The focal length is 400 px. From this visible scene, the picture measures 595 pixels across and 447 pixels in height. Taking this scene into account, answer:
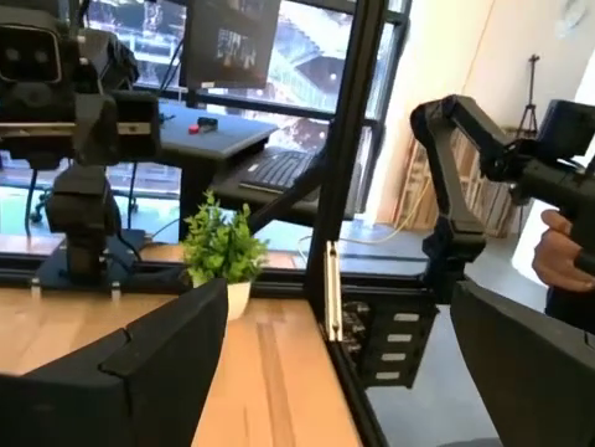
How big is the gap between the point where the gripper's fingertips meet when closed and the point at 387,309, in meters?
0.646

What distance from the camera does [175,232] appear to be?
3.400 feet

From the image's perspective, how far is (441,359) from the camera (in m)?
2.034

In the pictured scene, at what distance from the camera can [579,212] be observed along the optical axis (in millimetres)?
532

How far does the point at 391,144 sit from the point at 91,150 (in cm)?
344.0

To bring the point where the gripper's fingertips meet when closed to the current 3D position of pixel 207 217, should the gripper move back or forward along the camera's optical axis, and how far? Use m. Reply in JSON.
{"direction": "forward", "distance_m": 0.443}

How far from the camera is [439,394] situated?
5.845ft

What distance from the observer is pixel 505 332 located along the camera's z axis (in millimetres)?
82

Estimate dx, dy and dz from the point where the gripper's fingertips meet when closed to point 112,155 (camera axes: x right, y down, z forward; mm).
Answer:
(-172, -79, 238)

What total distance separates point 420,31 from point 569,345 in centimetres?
358.2

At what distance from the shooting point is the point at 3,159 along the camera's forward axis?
0.307 meters

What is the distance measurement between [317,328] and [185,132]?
71.0 centimetres

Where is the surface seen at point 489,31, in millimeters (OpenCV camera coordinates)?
(1469, -1469, 3055)

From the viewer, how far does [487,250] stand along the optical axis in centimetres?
356.2

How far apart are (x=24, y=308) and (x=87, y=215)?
0.155 m

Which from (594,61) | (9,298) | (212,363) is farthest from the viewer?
(594,61)

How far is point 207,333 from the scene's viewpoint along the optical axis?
0.090 metres

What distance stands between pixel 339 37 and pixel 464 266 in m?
3.051

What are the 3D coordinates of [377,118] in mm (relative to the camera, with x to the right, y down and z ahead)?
(710, -931, 3572)

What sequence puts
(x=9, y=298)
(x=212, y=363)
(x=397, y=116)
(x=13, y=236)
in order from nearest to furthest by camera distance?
1. (x=212, y=363)
2. (x=9, y=298)
3. (x=13, y=236)
4. (x=397, y=116)

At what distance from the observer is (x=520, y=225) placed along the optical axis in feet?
12.185

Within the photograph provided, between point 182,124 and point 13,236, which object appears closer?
point 13,236

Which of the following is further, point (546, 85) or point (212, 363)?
point (546, 85)

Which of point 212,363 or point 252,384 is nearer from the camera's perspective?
point 212,363

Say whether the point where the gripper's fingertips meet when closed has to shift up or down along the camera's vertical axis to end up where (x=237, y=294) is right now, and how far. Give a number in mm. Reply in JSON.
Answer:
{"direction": "down", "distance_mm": 82}

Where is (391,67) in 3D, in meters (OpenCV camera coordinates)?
(0.797, -1.326, 3.418)

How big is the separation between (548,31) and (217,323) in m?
3.780
